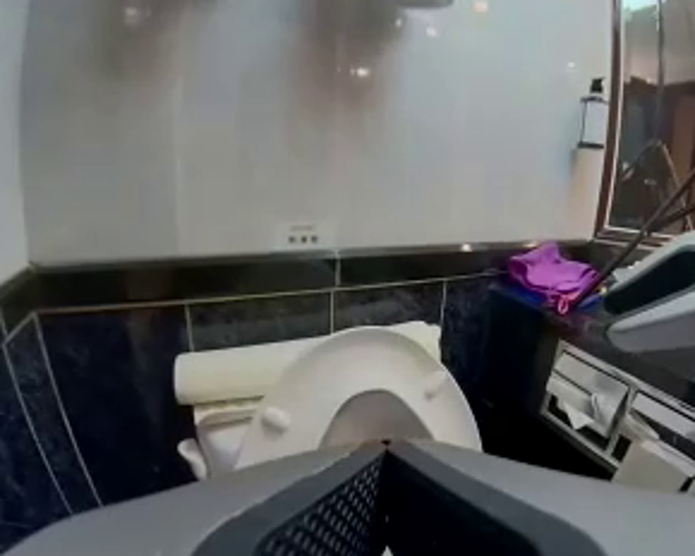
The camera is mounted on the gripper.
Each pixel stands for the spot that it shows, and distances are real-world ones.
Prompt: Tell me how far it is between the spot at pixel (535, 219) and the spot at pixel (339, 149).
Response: Roughly 47.2 centimetres

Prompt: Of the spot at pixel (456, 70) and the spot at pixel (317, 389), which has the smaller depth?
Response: The spot at pixel (317, 389)

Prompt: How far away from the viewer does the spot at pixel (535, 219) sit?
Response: Roughly 72.7 centimetres

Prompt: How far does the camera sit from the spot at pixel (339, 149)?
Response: Roughly 53.8 centimetres

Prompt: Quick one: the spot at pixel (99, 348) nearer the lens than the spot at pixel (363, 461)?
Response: No

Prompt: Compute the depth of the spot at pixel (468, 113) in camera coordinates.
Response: Roughly 59.5 centimetres

